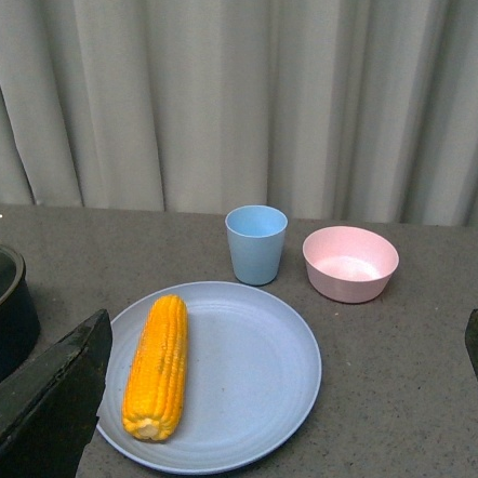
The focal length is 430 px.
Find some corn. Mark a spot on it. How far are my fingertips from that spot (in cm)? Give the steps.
Where the fingertips would meet: at (278, 320), depth ≈ 10.0 cm
Corn: at (154, 394), depth ≈ 35.9 cm
Ahead = object depth - fingertip depth = 35.9 - 10.0 = 25.9 cm
Right of the fingertips ≈ -8.4 cm
Down from the fingertips ≈ 12.0 cm
Total distance = sqrt(ahead^2 + right^2 + down^2) = sqrt(25.9^2 + (-8.4)^2 + 12.0^2) = 29.8 cm
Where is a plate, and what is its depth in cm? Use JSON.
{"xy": [255, 358], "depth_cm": 44.9}
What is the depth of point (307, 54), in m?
0.598
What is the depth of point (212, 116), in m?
0.640
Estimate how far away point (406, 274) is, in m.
0.586
